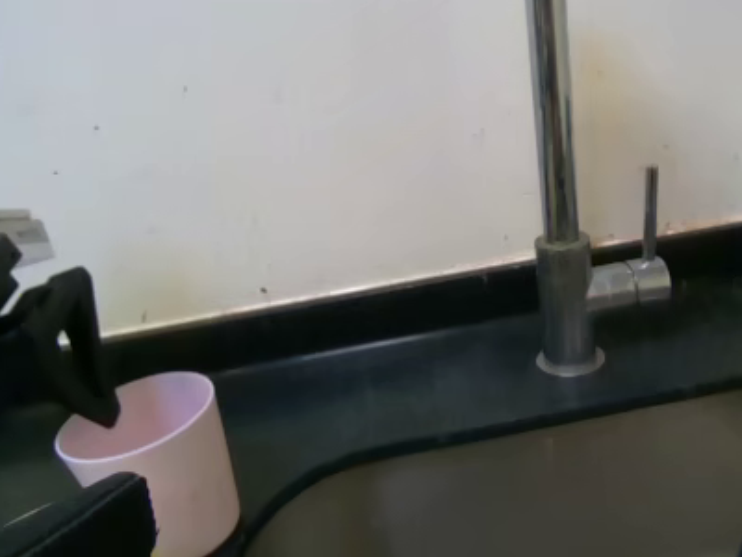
how far from the pink cup at (158, 453) are the gripper tips right now
Tell me briefly.
=> The distance separating the pink cup at (158, 453) from the fingertips is 246 millimetres.
